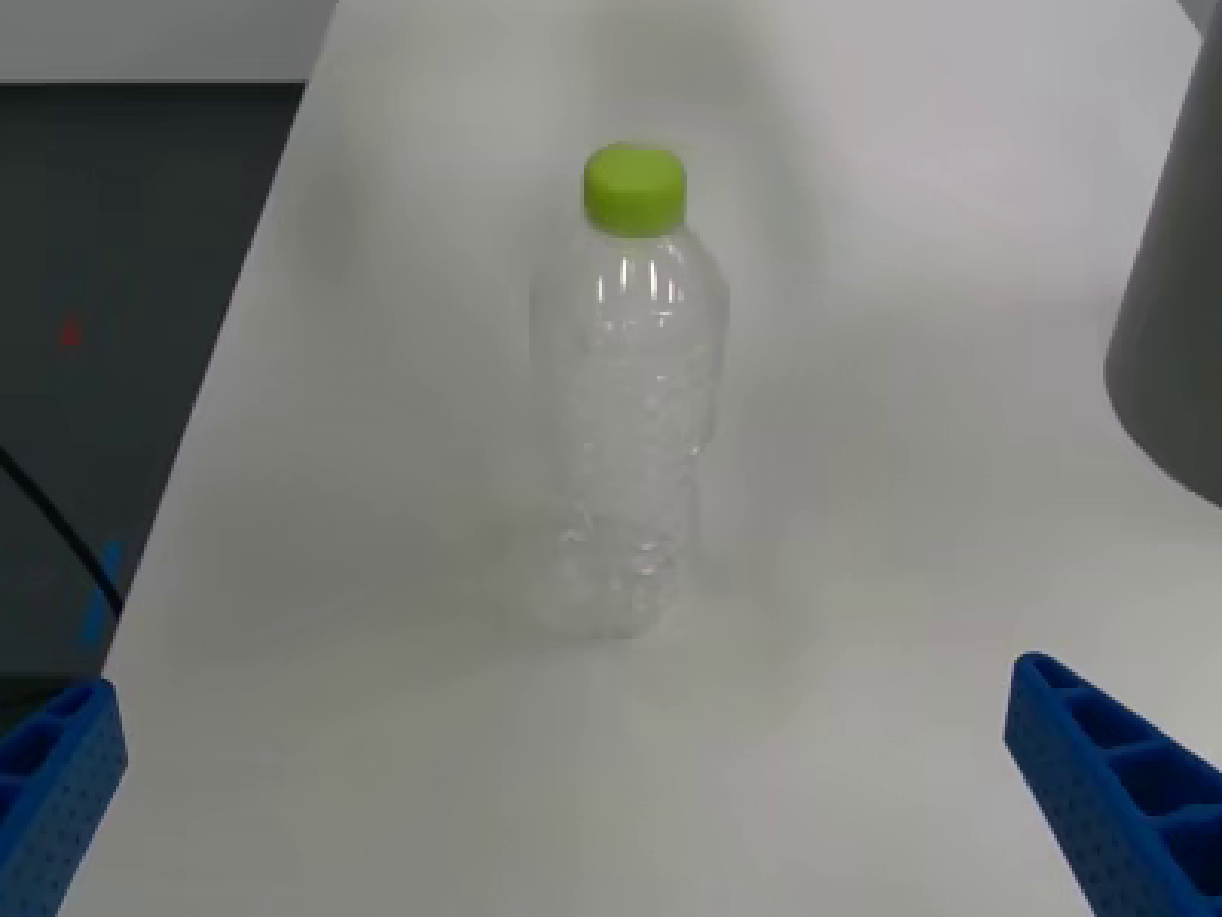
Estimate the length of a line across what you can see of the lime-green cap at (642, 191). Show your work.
Physical span ≈ 2.8 cm
Edges: (585, 191), (685, 191)
Span in pixels = 685 - 585 = 100 px
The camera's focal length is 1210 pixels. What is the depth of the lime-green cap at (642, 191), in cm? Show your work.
Distance from the camera = focal length × physical span / span in pixels = 1210 × 2.8 / 100 = 33.9 cm
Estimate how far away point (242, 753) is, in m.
0.393
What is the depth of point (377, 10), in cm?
74.7
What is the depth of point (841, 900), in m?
0.382
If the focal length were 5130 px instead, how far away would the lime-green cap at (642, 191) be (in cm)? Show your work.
Distance from the camera = focal length × physical span / span in pixels = 5130 × 2.8 / 100 = 143.6 cm
